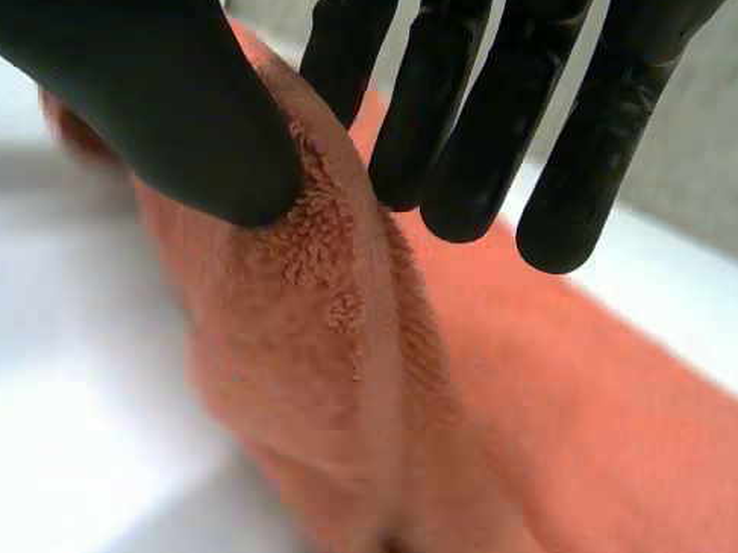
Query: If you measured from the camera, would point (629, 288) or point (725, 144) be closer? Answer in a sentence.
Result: I'd say point (629, 288).
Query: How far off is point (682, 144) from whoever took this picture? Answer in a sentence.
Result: Its depth is about 62.5 centimetres.
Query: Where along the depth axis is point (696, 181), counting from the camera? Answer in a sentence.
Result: The depth is 62.7 centimetres.
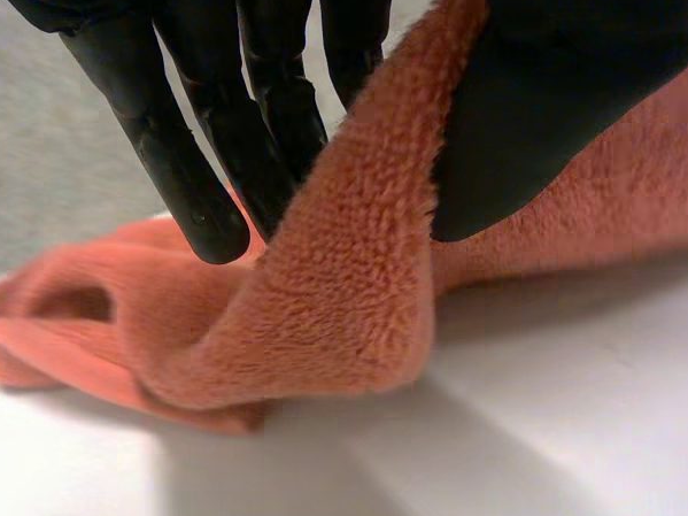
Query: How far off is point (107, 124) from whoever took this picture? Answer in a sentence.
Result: Its depth is about 54.9 centimetres.
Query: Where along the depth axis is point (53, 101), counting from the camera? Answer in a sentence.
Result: The depth is 51.6 centimetres.
